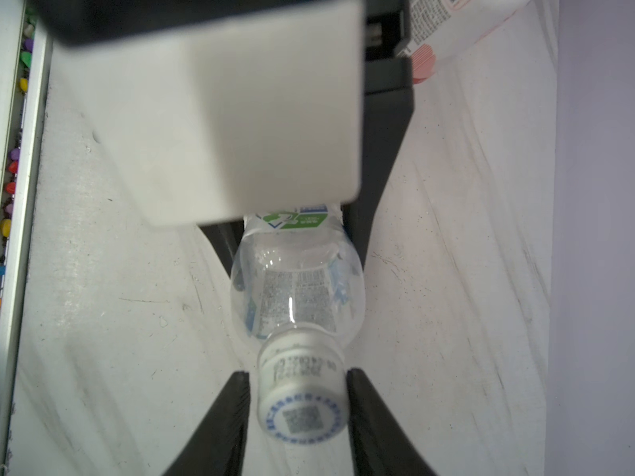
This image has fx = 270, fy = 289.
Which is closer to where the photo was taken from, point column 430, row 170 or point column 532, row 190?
That would be point column 430, row 170.

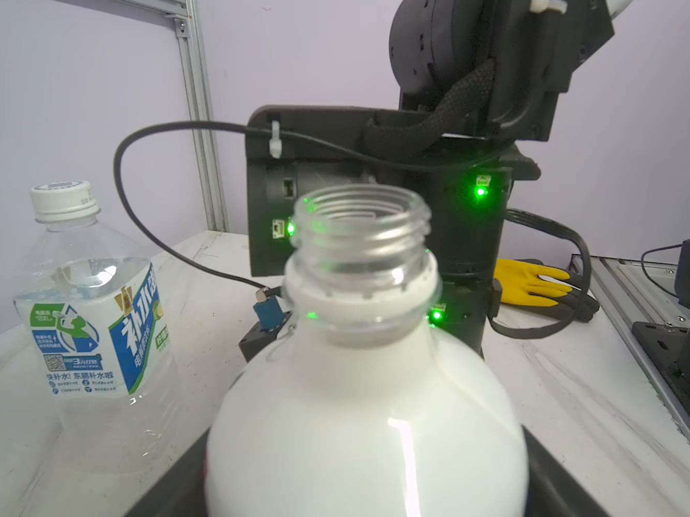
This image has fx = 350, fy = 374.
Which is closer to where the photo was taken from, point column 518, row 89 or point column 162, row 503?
That would be point column 162, row 503.

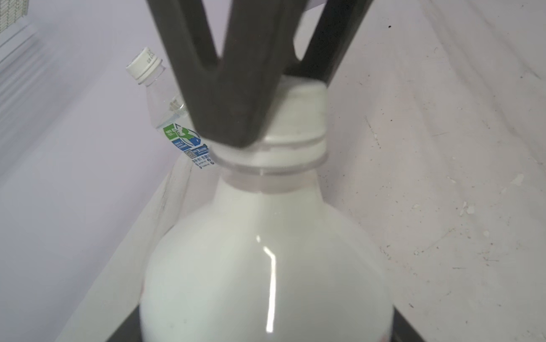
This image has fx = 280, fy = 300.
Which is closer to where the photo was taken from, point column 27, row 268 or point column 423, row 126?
That would be point column 423, row 126.

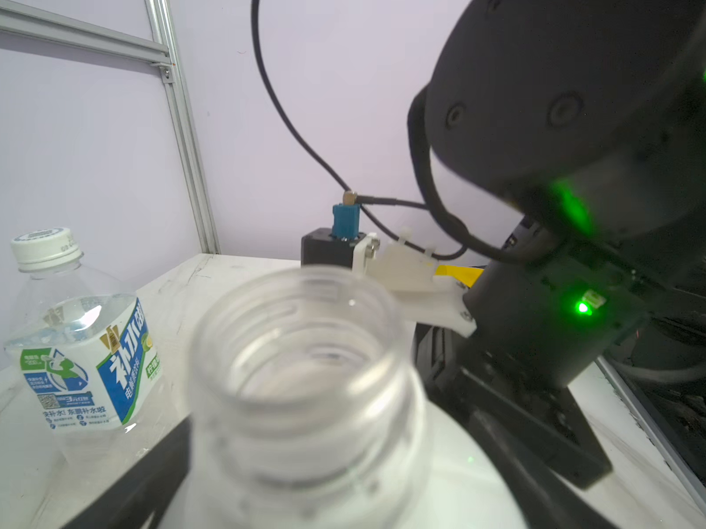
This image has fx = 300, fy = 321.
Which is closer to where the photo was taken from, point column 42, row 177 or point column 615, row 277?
That would be point column 615, row 277.

